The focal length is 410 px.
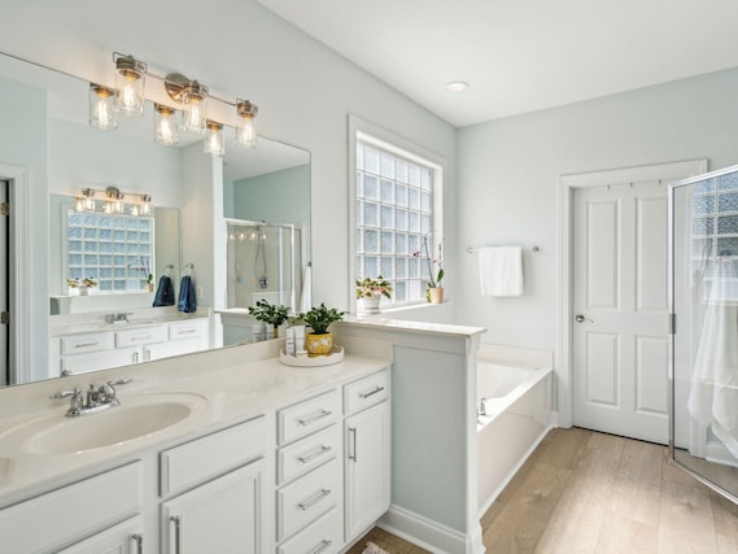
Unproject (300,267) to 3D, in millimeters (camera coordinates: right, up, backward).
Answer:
(-383, 51, -2315)

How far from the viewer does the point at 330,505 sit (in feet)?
5.53

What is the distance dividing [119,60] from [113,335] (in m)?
1.02

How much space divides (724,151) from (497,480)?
2650 mm

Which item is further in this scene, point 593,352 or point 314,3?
point 593,352

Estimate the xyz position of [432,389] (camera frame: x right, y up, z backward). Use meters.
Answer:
(0.30, -0.52, -1.88)

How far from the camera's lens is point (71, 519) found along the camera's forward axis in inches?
38.9

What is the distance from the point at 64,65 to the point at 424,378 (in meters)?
1.85

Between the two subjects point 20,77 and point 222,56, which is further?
point 222,56

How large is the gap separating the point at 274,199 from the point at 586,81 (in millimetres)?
2354

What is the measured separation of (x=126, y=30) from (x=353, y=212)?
1406mm

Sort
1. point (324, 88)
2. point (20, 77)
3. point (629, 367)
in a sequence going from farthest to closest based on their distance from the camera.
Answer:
1. point (629, 367)
2. point (324, 88)
3. point (20, 77)

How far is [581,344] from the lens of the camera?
10.8ft

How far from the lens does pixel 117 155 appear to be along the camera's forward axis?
1.60 m

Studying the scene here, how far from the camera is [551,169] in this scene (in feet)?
10.9

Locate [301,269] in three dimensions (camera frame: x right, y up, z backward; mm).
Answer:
(-376, 44, -2319)

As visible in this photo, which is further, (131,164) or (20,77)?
(131,164)

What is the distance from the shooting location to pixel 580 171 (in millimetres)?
3198

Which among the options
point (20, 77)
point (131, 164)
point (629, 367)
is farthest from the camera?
point (629, 367)

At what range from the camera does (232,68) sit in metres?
1.95

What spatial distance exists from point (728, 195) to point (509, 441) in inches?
75.2

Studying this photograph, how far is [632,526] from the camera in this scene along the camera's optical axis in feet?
6.68

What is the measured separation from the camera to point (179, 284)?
1.77 metres
